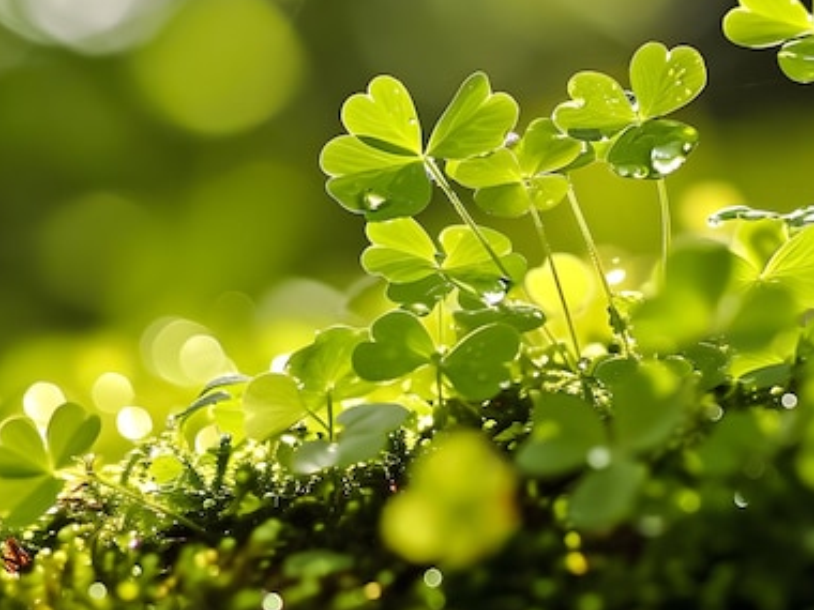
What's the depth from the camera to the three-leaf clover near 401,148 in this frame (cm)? That's 25.8 centimetres.
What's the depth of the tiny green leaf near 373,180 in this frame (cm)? That's 25.7 centimetres.
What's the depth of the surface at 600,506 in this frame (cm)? That's 18.7 centimetres.
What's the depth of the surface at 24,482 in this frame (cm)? That's 23.1 centimetres.
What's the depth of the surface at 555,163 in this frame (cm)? That's 25.4 centimetres.
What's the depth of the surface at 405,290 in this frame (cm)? That's 25.3 centimetres.
